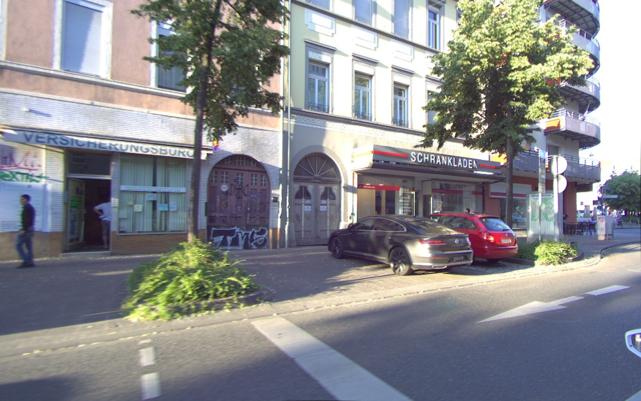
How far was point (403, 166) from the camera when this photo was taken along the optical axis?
1429cm

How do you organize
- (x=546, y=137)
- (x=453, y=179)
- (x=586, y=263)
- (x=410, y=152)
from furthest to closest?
(x=546, y=137) → (x=453, y=179) → (x=410, y=152) → (x=586, y=263)

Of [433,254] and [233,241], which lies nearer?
[433,254]

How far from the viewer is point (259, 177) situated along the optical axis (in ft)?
42.3

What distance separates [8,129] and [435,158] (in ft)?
49.8

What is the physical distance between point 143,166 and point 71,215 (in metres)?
2.57

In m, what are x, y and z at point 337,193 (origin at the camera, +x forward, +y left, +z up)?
(14.65, -0.64, 0.38)

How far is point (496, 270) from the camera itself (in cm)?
874

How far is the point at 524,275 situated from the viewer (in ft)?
26.5

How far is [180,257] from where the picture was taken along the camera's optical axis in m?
5.85

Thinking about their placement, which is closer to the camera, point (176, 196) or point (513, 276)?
point (513, 276)

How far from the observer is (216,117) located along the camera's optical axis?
7.46m

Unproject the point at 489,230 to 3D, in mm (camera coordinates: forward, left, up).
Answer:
(9294, -4721, -746)

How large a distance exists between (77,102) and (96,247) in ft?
13.9

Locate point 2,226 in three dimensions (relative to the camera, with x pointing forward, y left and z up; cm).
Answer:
(886, 864, -61)

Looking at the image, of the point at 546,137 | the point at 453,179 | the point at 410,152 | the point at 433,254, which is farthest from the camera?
the point at 546,137

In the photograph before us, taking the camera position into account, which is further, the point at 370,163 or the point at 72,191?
the point at 370,163

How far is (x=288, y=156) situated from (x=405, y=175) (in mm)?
6337

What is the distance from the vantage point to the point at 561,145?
78.1 feet

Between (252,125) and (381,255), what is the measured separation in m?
7.01

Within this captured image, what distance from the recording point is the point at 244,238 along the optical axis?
494 inches

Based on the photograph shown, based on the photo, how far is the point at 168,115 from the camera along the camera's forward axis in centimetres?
1099

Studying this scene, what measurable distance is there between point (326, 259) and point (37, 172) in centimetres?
852
